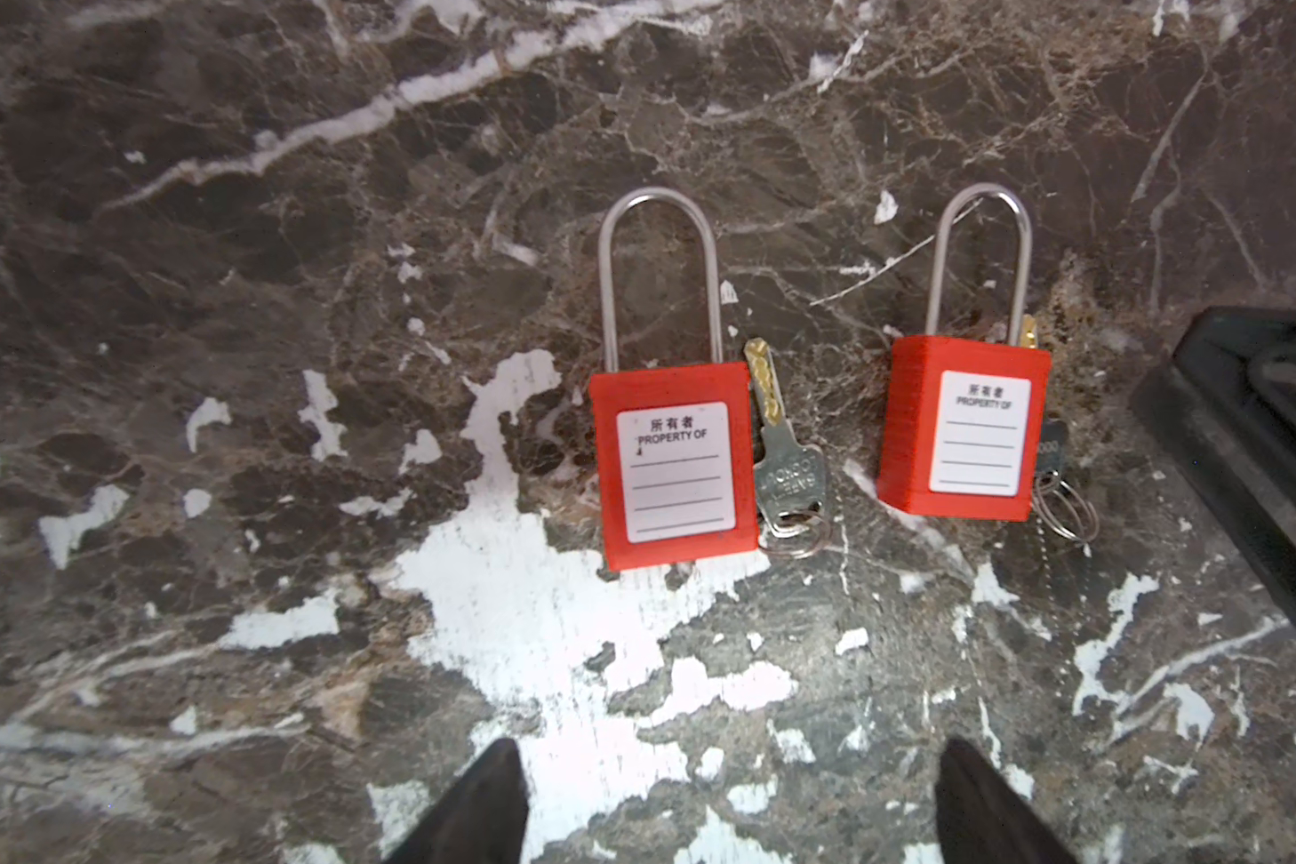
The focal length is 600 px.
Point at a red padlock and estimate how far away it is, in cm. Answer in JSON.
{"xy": [964, 416], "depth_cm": 16.1}
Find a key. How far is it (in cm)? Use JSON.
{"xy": [791, 483], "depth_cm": 17.0}
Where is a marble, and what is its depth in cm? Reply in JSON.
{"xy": [276, 138], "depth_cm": 13.8}
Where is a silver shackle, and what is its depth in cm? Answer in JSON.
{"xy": [650, 194], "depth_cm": 14.5}
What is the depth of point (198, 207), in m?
0.137
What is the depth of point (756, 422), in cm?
16.9
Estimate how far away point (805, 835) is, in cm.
18.7
